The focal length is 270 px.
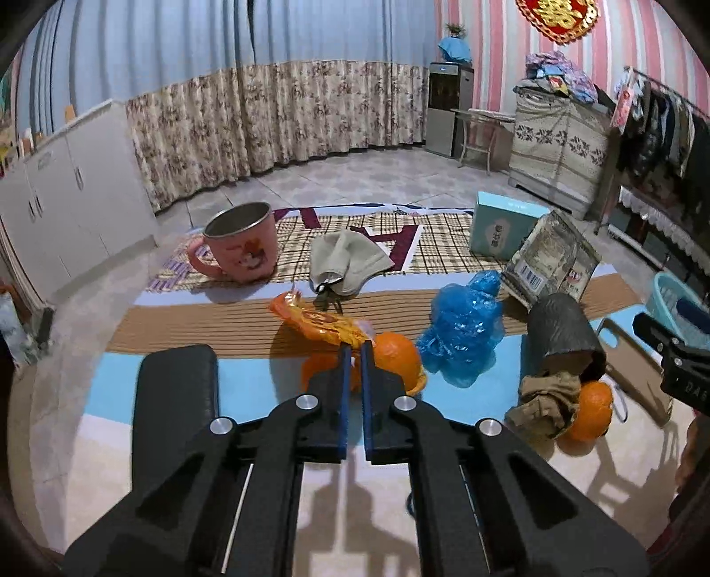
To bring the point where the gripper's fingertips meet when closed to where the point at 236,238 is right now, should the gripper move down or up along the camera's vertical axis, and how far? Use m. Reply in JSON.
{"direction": "up", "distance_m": 0.077}

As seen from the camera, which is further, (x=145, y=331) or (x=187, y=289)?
(x=187, y=289)

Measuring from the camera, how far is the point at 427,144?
2612 millimetres

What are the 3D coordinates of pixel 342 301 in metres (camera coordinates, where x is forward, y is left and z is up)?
(0.265, 0.012, -0.018)

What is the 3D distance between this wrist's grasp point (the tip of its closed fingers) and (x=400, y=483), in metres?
0.095

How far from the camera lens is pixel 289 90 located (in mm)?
1767

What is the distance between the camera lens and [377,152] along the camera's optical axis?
8.219 ft

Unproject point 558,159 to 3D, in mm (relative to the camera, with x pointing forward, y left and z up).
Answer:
(1437, -1476, 893)

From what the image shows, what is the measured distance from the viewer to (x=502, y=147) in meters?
2.088

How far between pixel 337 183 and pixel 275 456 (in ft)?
6.293

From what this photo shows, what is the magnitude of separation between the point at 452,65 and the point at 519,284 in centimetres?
274.1

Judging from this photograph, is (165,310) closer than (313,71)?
Yes

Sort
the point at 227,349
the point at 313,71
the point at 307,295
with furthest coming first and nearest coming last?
1. the point at 313,71
2. the point at 307,295
3. the point at 227,349

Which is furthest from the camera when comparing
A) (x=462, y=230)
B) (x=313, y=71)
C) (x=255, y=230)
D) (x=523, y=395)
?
(x=313, y=71)

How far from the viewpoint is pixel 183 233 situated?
1.384 meters

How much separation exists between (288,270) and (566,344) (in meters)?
0.278

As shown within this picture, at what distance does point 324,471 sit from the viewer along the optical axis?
0.471 feet

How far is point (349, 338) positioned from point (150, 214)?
1746mm

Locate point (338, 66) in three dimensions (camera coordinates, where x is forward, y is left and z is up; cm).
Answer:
(183.0, 14.3, 186.7)

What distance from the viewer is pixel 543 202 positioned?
1676mm

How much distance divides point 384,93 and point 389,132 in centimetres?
42.8

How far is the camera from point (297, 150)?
2.145m

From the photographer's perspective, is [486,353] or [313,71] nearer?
[486,353]

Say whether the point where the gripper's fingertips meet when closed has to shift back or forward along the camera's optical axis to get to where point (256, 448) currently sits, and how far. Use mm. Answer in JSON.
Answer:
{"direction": "back", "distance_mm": 68}

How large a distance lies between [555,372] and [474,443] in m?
0.137

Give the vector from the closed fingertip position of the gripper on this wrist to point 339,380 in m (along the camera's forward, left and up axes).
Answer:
(-0.038, 0.005, 0.000)

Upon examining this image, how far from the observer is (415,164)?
2223 mm
